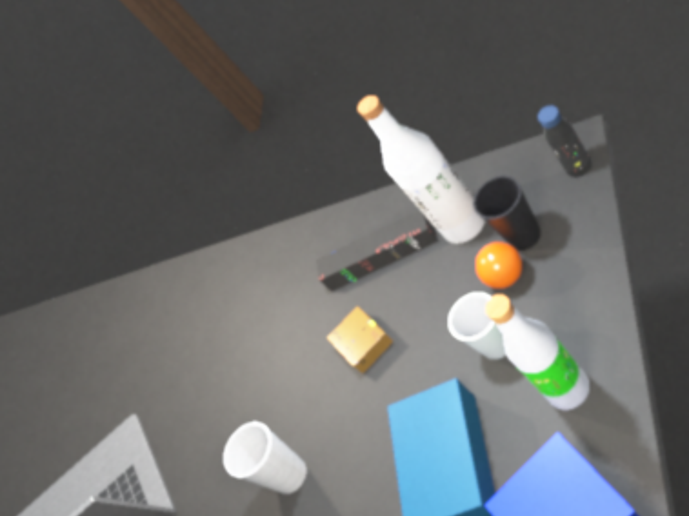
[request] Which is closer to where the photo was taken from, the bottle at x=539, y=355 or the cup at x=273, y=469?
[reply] the bottle
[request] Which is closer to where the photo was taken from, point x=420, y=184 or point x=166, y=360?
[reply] point x=420, y=184
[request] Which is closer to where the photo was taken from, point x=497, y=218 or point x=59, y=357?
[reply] point x=497, y=218
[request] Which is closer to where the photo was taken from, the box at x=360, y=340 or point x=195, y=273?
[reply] the box at x=360, y=340
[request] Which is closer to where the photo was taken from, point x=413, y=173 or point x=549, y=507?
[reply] point x=549, y=507
